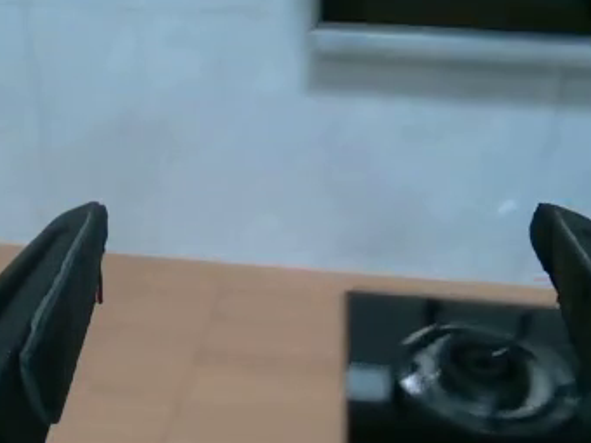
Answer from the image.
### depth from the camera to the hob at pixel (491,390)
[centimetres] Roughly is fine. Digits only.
67

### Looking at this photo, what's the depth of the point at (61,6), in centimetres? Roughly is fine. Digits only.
79

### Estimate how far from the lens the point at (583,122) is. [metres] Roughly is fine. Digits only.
0.82

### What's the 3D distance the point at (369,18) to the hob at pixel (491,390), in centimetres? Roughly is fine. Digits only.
47

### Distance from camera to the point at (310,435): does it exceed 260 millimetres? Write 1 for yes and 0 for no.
1

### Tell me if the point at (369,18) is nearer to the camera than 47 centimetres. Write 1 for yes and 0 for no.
0

